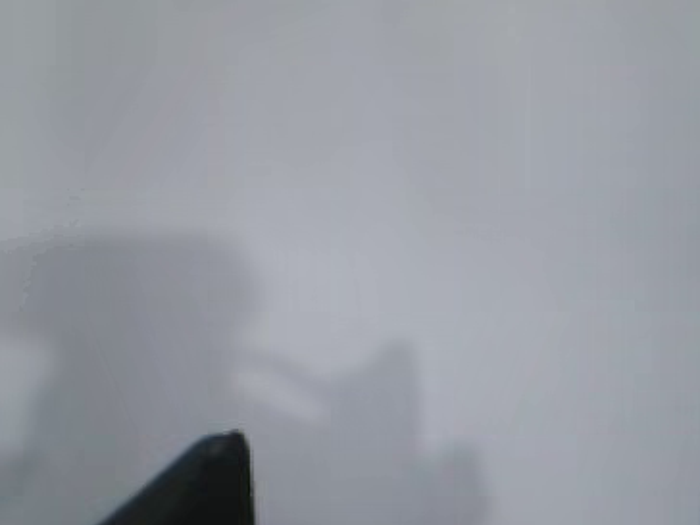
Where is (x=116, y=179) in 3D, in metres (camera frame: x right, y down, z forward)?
(-0.075, -0.027, 0.319)

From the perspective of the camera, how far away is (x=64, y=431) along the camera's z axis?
29.2 cm

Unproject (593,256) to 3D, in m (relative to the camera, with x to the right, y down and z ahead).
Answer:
(0.077, -0.002, 0.294)

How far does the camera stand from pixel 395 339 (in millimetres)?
292

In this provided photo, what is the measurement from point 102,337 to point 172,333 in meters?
0.02

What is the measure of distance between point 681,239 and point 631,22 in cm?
8.3

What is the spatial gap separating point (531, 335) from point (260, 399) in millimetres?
84

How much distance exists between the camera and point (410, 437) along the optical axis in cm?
28.1

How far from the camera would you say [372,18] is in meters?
0.33

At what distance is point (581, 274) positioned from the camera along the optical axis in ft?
0.96

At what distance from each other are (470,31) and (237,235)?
4.23 inches

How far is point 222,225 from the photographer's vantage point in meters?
0.31

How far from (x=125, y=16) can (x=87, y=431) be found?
0.14 m

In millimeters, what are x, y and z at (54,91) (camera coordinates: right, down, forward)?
(-98, -58, 333)

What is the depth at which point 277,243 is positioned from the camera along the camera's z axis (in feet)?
1.00

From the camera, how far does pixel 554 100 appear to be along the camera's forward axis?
1.033 ft

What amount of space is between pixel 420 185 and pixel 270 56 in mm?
71

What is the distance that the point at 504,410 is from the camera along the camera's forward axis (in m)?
0.28
